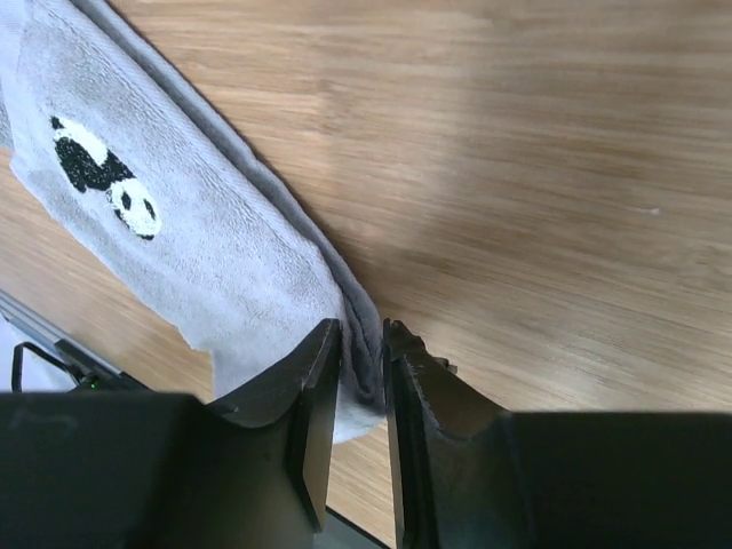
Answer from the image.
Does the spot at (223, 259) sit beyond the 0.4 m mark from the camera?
No
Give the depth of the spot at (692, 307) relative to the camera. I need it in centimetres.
10.6 cm
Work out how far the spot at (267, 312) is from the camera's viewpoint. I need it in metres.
0.189 m
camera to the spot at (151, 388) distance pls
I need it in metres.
0.409 m
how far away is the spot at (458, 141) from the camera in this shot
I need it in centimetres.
11.7 cm
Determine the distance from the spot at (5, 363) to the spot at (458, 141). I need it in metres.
0.792 m
